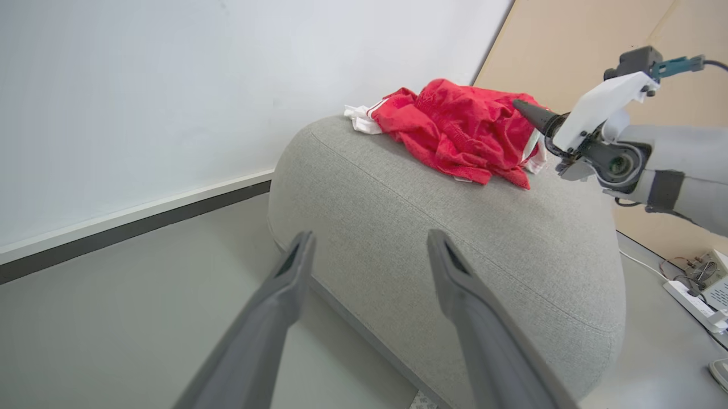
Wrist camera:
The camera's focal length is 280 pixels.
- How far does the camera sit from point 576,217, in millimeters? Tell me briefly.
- I'd estimate 415 mm.
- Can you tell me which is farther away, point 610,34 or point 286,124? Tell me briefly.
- Probably point 610,34.
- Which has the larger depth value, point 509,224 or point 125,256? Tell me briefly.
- Point 125,256, by depth.
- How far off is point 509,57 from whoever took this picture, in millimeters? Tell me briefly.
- The depth is 1475 mm.
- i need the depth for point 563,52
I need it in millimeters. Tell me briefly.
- It's about 1343 mm away.
